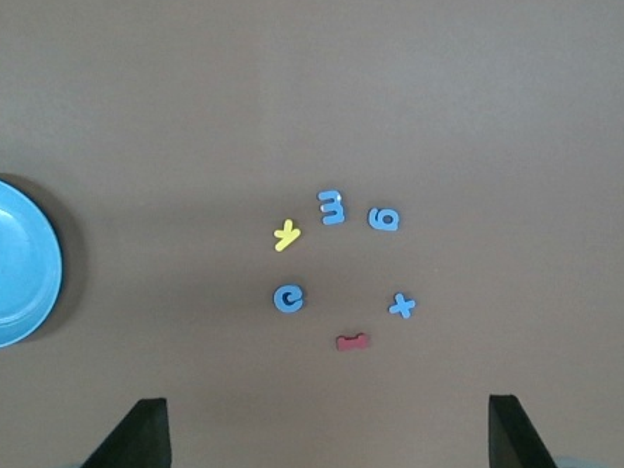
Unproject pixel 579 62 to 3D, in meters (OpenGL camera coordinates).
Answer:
(0.286, 0.183, -0.546)

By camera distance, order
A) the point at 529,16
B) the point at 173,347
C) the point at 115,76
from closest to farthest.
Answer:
the point at 529,16 → the point at 115,76 → the point at 173,347

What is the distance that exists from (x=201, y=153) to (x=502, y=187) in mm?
333

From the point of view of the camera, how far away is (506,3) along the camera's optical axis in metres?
0.544

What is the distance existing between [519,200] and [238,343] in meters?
0.358

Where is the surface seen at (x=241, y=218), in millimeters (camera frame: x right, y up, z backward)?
(-78, 18, -617)

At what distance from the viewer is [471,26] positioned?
21.74 inches

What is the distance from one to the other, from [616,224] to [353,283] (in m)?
0.300

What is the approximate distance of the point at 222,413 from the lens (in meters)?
0.662

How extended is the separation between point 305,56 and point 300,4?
0.054 meters

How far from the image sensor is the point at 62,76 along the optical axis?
0.609m

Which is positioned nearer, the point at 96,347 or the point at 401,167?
the point at 401,167

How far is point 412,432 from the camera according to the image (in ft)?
2.107

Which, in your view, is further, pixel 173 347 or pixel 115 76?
pixel 173 347

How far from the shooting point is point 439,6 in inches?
21.74

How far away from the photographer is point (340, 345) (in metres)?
0.627

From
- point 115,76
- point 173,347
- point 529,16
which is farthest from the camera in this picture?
point 173,347

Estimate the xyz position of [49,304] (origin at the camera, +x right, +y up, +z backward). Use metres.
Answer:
(-0.288, -0.077, -0.633)

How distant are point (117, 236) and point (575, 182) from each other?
0.514 metres

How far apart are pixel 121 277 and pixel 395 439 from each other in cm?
36.9

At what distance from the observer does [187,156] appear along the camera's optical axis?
610 millimetres

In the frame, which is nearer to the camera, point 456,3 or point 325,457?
point 456,3

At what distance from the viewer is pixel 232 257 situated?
62.6 centimetres
